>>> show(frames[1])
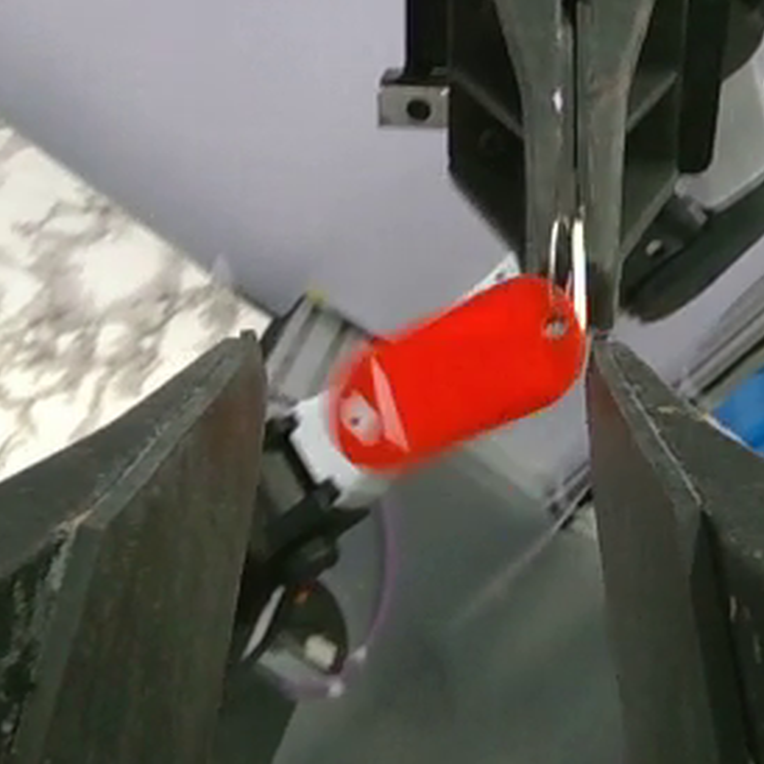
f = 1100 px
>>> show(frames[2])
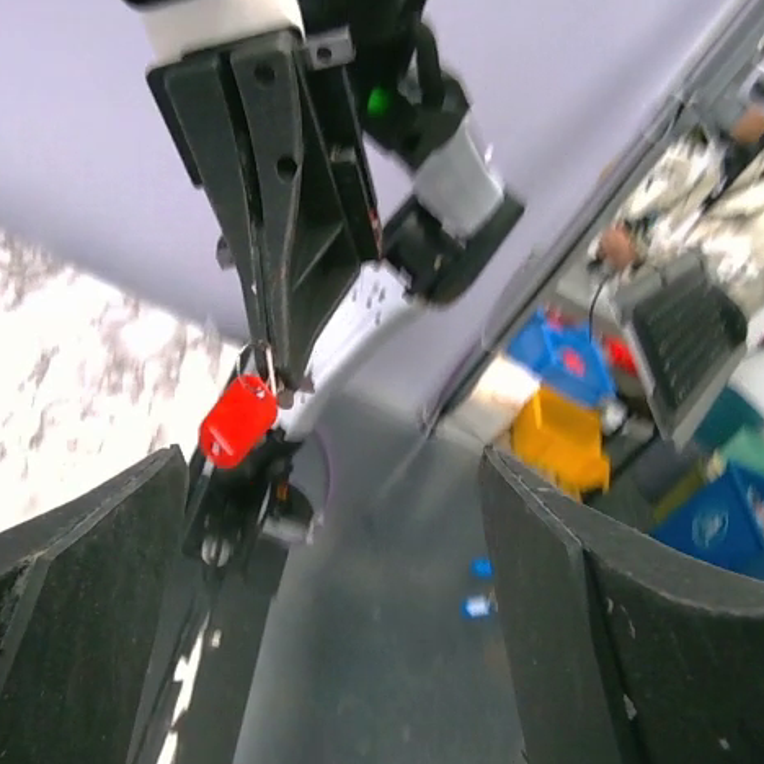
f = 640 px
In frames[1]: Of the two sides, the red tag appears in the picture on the right.
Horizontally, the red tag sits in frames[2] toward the left.
